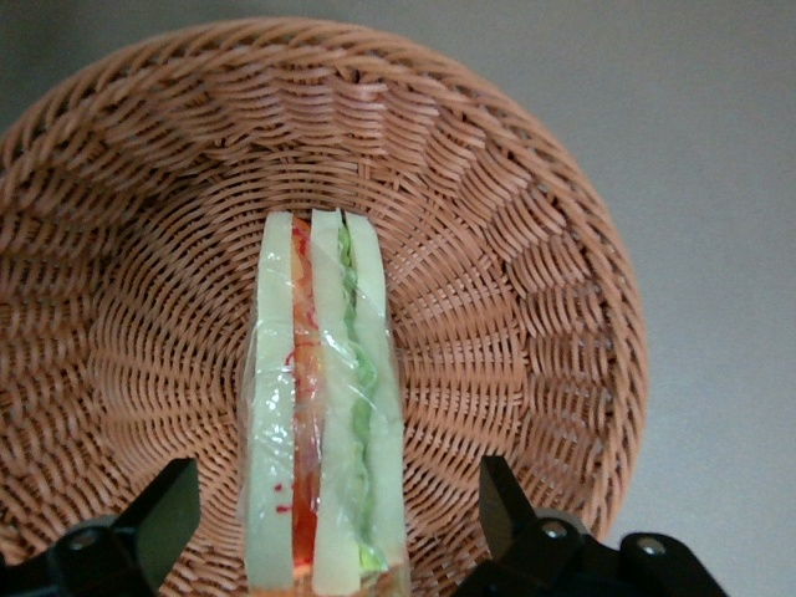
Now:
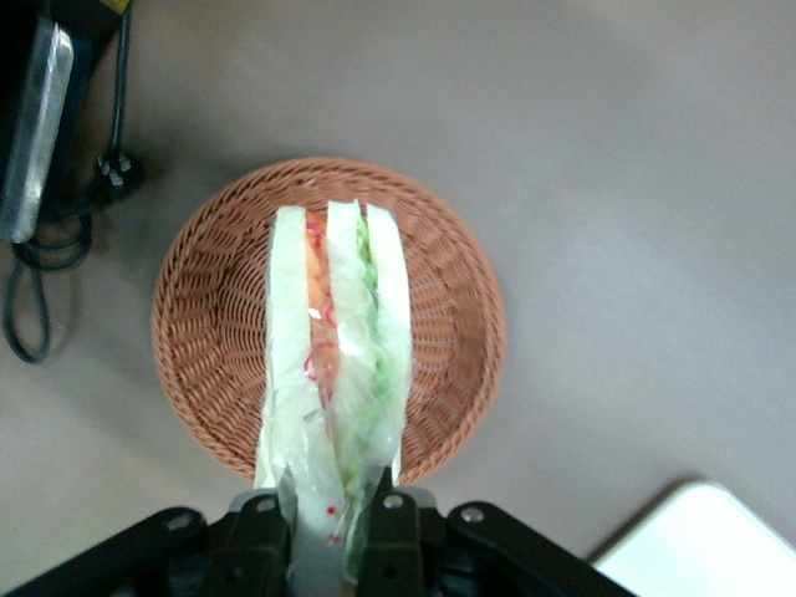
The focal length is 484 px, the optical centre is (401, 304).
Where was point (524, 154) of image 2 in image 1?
[735, 200]
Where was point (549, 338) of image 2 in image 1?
[650, 510]
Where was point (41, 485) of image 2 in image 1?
out of view
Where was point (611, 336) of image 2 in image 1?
[748, 541]
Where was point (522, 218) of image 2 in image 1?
[690, 303]
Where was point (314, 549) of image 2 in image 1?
moved
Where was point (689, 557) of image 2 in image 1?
out of view
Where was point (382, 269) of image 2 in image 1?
moved
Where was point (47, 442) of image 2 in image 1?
out of view
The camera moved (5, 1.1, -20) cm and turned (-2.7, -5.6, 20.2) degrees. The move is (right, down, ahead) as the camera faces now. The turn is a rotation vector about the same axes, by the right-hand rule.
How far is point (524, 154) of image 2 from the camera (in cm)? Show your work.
Match in image 1: (735, 200)
Lens distortion: small
Corrected for the turn = (735, 200) rotated by (2.7, 5.6, -20.2) degrees = (748, 39)
Disparity in x = 748 − 524 = 224 px
Pixels from centre = 748 − 401 = 347 px
Depth = (focal length × move right − pixels from centre × move ahead) / disparity = (484 × 5 − 347 × (-20)) / 224 = (2420 − (-6940)) / 224 = 9360 / 224 = 41.8 cm
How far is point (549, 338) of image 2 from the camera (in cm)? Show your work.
Match in image 1: (650, 510)
Lens distortion: small
Corrected for the turn = (650, 510) rotated by (2.7, 5.6, -20.2) degrees = (764, 385)
Disparity in x = 764 − 549 = 215 px
Pixels from centre = 764 − 401 = 363 px
Depth = (focal length × move right − pixels from centre × move ahead) / disparity = (484 × 5 − 363 × (-20)) / 215 = (2420 − (-7260)) / 215 = 9680 / 215 = 45.0 cm
